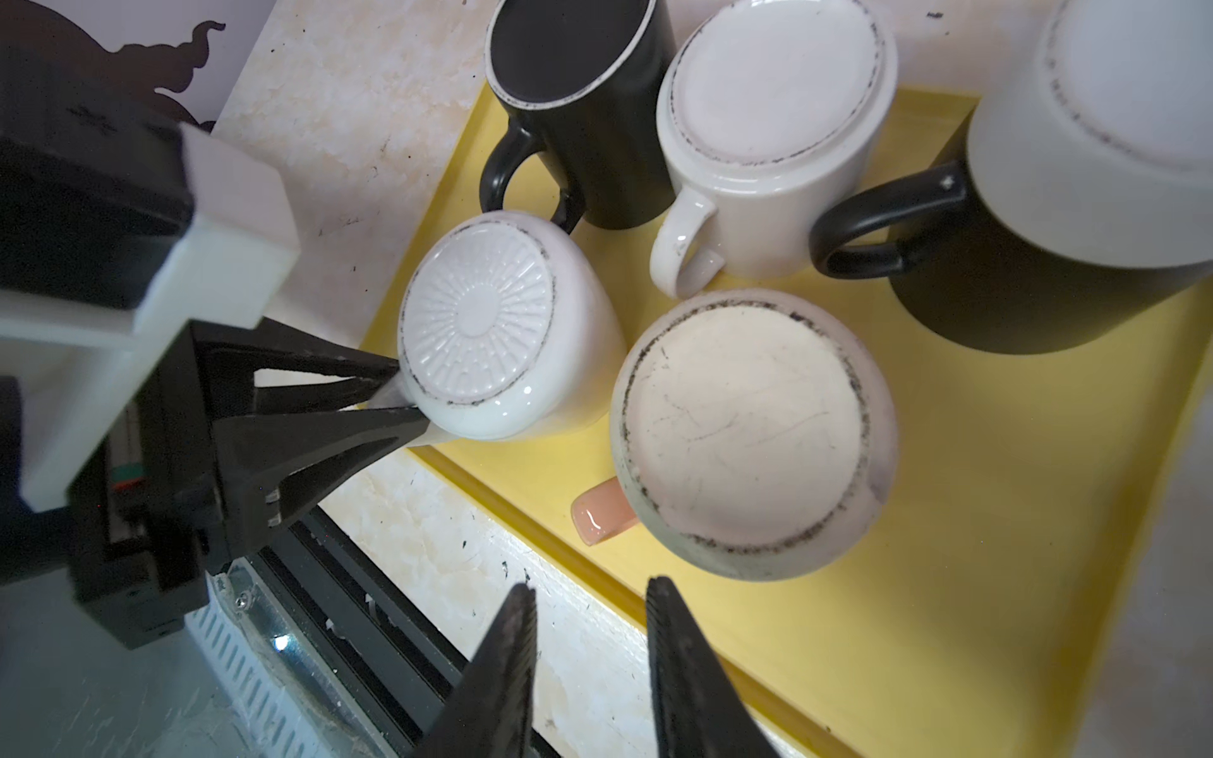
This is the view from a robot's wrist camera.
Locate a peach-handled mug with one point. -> (747, 427)
